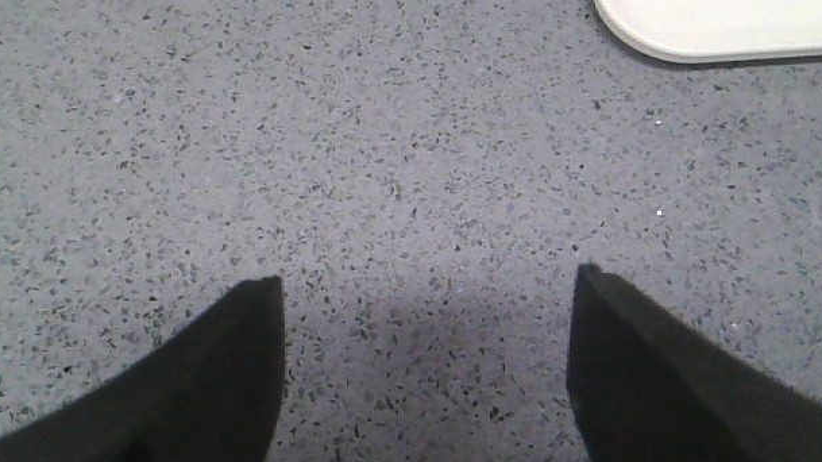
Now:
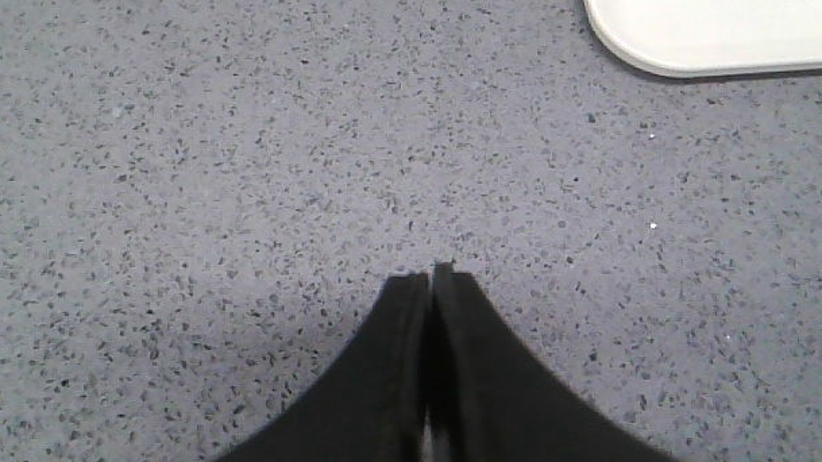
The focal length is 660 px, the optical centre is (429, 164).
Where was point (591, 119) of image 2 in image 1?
[597, 106]
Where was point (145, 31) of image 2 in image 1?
[145, 16]
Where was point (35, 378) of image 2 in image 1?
[38, 365]
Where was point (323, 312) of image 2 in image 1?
[326, 299]
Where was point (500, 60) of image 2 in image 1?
[504, 45]
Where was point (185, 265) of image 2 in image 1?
[187, 252]
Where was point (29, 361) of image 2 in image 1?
[31, 347]
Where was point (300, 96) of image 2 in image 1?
[302, 82]
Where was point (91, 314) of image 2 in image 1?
[93, 300]
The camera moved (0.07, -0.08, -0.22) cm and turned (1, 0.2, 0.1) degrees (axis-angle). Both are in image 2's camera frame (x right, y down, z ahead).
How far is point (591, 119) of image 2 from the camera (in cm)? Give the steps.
Match in image 1: (597, 106)
Lens distortion: small
Corrected for the turn = (597, 106) rotated by (-1, -0.2, -0.1) degrees = (594, 117)
Disparity in x = 594 - 591 = 3 px, too small to triangulate
Depth ≈ 25.7 cm
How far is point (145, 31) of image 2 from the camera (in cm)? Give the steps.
Match in image 1: (145, 16)
Lens distortion: small
Corrected for the turn = (145, 16) rotated by (-1, -0.2, -0.1) degrees = (143, 28)
Disparity in y = 28 - 31 = -3 px, too small to triangulate
Depth ≈ 26.4 cm
